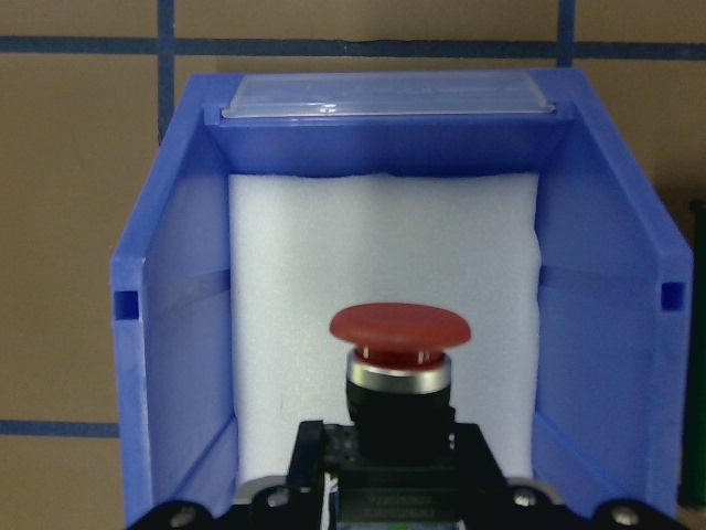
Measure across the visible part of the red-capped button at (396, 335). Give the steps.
Actual size ≈ 4.0 cm
Edges: (333, 335), (470, 335)
Apparent size = 470 − 333 = 137 px
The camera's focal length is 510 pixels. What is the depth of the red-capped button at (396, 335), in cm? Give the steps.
Depth = focal length × actual size / apparent size = 510 × 4.0 / 137 = 14.9 cm
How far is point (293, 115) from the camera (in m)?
0.243
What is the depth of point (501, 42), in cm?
30.7
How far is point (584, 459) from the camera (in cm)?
23.0
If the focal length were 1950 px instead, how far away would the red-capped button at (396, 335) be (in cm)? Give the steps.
Depth = focal length × actual size / apparent size = 1950 × 4.0 / 137 = 56.9 cm
